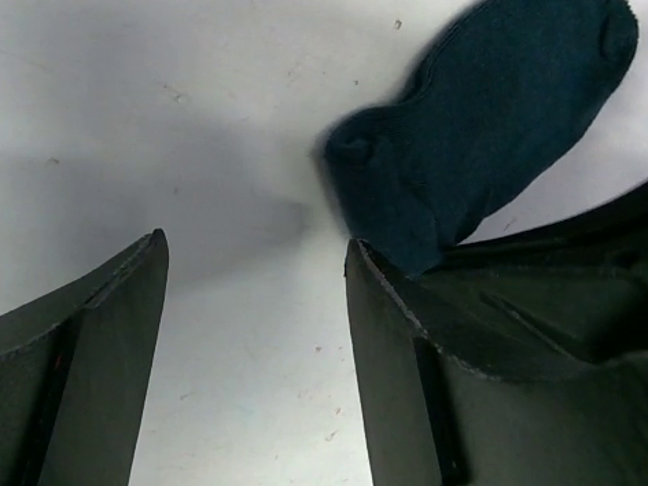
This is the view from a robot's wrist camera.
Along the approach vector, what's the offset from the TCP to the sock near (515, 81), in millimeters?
74 mm

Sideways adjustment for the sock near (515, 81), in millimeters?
93 mm to the right

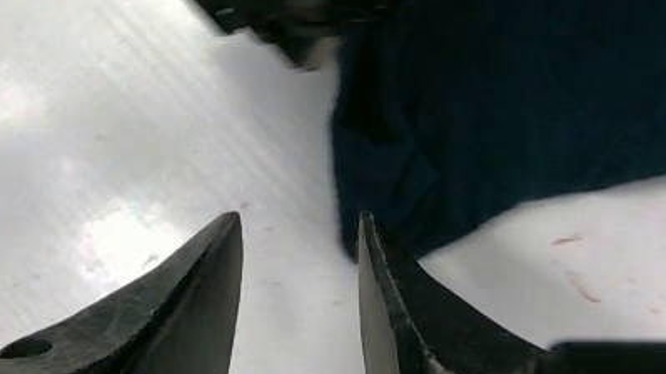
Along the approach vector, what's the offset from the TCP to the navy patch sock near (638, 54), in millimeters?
78 mm

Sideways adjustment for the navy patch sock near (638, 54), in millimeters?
107 mm to the right

